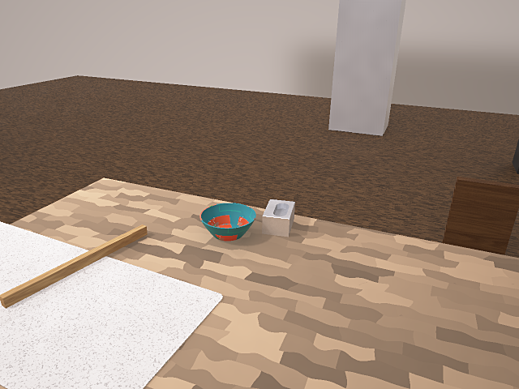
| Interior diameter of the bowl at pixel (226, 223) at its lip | 0.093 metres |
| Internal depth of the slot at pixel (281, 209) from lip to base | 0.011 metres |
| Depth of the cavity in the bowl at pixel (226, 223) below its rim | 0.032 metres |
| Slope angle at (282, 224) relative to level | 90 degrees |
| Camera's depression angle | 24 degrees |
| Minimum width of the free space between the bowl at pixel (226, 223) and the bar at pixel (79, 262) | 0.094 metres |
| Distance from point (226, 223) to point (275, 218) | 0.098 metres |
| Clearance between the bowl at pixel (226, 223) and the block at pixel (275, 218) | 0.011 metres |
